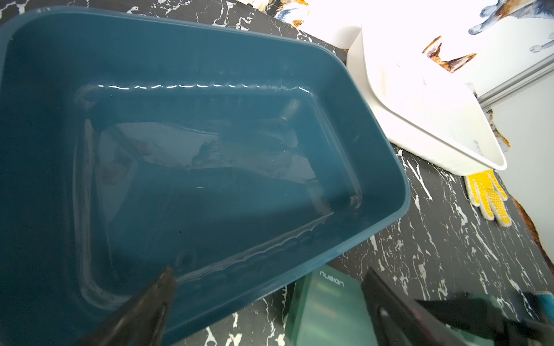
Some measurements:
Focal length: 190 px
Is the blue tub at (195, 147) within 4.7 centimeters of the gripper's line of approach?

no

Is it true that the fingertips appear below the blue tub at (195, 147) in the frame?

yes

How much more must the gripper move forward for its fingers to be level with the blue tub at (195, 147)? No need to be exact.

15 centimeters

